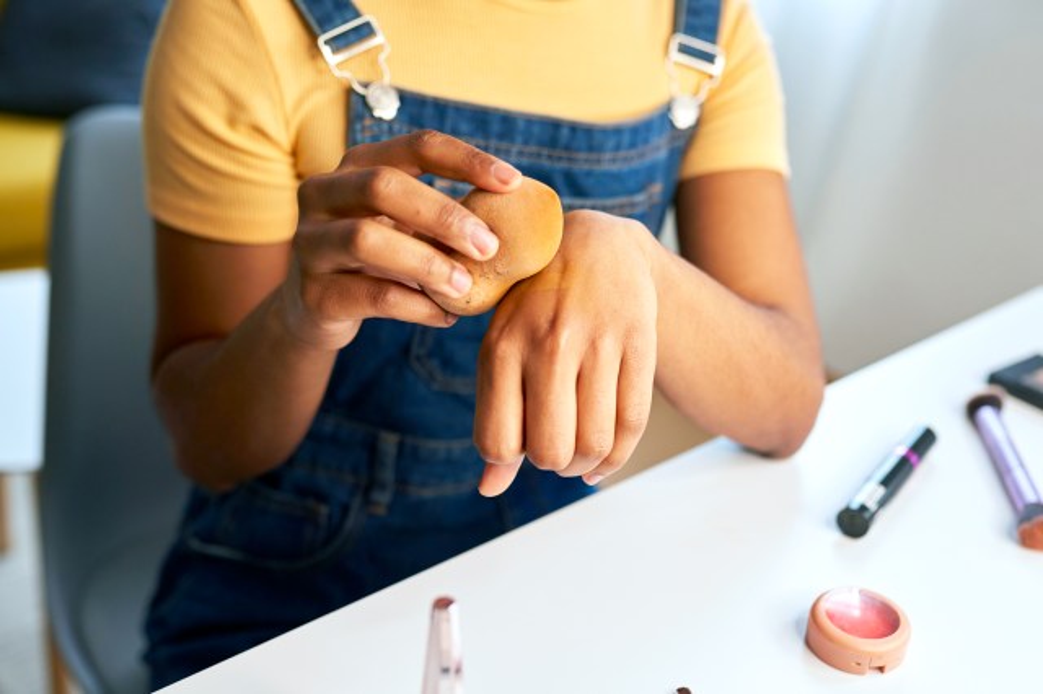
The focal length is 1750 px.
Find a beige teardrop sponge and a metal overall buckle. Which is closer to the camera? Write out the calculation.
Beige teardrop sponge: at (517, 248), depth ≈ 61.3 cm
Metal overall buckle: at (372, 90), depth ≈ 80.7 cm
Depths: 61.3 < 80.7
Answer: beige teardrop sponge
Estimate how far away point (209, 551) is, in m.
0.856
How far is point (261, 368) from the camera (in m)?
0.750
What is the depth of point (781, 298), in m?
0.859
